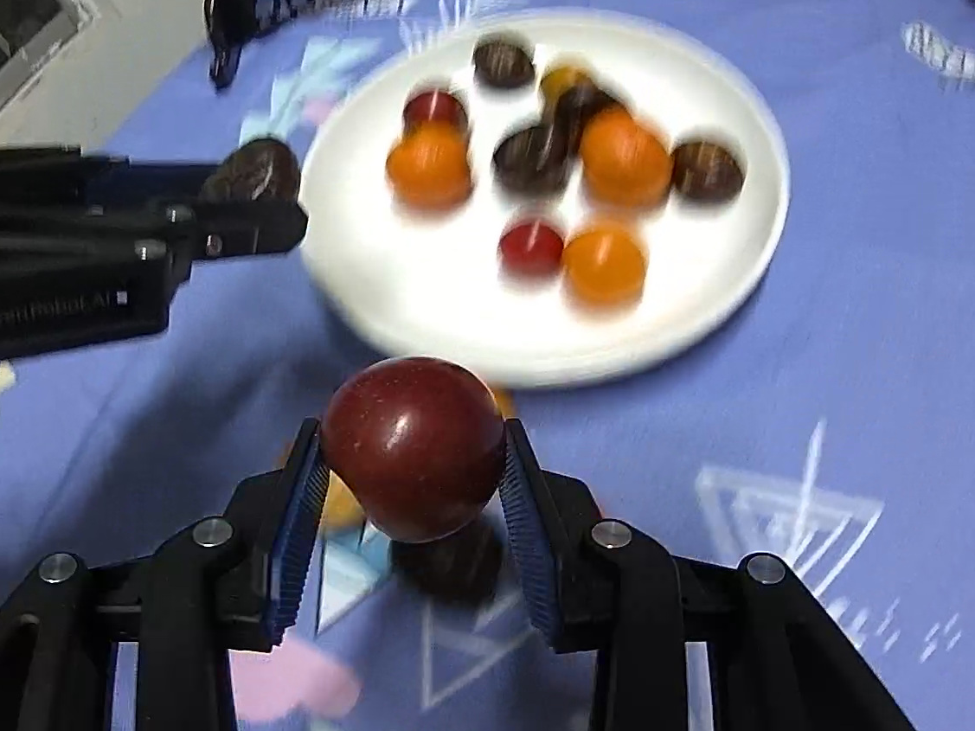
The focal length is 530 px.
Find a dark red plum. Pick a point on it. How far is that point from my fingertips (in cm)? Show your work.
Where the fingertips would meet: at (418, 445), depth: about 12.9 cm
Dark red plum: at (415, 445), depth: about 9.9 cm
Forward = object depth - fingertip depth = 9.9 - 12.9 = -3.0 cm
Right of the fingertips: about -0.1 cm
Down from the fingertips: about -0.8 cm
Straight-line distance = sqrt(forward^2 + right^2 + down^2) = sqrt((-3.0)^2 + (-0.1)^2 + (-0.8)^2) = 3.1 cm
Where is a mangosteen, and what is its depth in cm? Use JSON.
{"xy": [253, 171], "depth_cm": 16.3}
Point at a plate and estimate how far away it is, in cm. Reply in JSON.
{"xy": [747, 289], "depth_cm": 17.7}
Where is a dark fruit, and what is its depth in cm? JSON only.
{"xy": [451, 561], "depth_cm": 17.5}
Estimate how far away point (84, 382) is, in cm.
30.8
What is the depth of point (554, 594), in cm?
6.6
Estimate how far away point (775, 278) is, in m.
0.207
